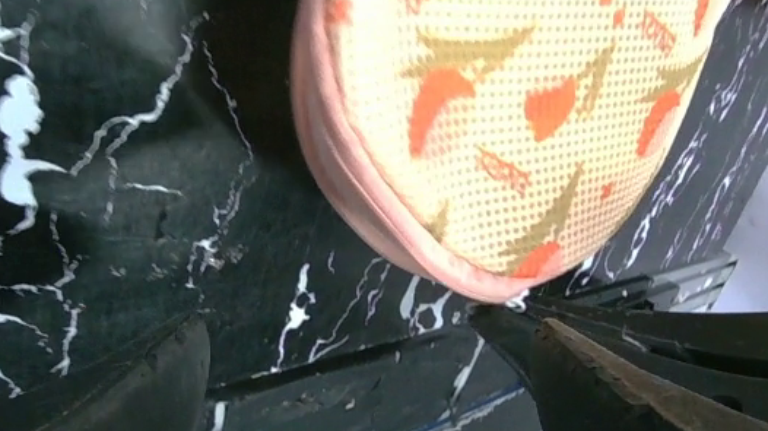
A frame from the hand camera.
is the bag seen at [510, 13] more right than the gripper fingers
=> Yes
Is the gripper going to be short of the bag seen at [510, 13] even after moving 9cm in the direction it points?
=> No
